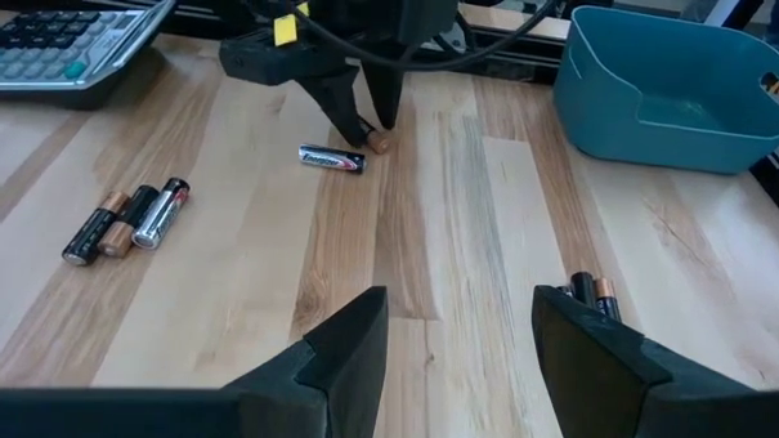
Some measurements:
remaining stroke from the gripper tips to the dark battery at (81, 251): 11.4 centimeters.
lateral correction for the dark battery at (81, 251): Left.
